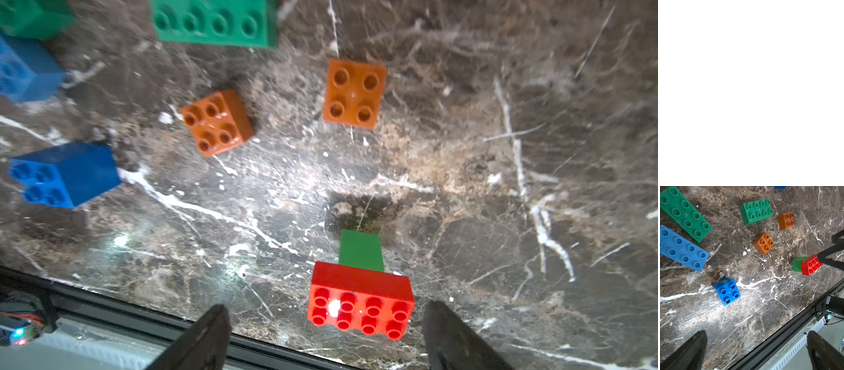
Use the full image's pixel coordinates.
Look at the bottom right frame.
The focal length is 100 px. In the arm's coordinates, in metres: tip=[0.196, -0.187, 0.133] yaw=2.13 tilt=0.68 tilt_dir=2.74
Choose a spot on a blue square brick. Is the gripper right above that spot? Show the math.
Blue square brick: at (727, 291)
Going straight down, the gripper lands at: (726, 306)
Offset right in the picture ≈ 0.003 m
Offset up in the picture ≈ 0.023 m
Picture right, in the arm's axes = (cos(yaw), sin(yaw)) = (cos(2.13), sin(2.13)) = (-0.531, 0.848)
Picture up, in the arm's axes = (-sin(yaw), cos(yaw)) = (-0.848, -0.531)
Move = offset right × picture right + offset up × picture up = 0.003 × (-0.531, 0.848) + 0.023 × (-0.848, -0.531) = (-0.021, -0.010) m
Goal = tip + move = (0.196, -0.187) + (-0.021, -0.010) = (0.175, -0.197) m
Distance to move = √((-0.021)² + (-0.010)²) = 0.023 m
Lined up (within 0.02 m)? 0.023 ≥ 0.02, so no
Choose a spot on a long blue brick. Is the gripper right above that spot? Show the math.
Long blue brick: at (678, 249)
Going straight down, the gripper lands at: (726, 306)
Offset right in the picture ≈ -0.058 m
Offset up in the picture ≈ 0.082 m
Picture right, in the arm's axes = (cos(yaw), sin(yaw)) = (cos(2.13), sin(2.13)) = (-0.531, 0.848)
Picture up, in the arm's axes = (-sin(yaw), cos(yaw)) = (-0.848, -0.531)
Move = offset right × picture right + offset up × picture up = -0.058 × (-0.531, 0.848) + 0.082 × (-0.848, -0.531) = (-0.039, -0.093) m
Goal = tip + move = (0.196, -0.187) + (-0.039, -0.093) = (0.157, -0.280) m
Distance to move = √((-0.039)² + (-0.093)²) = 0.101 m
Lined up (within 0.02 m)? 0.101 ≥ 0.02, so no
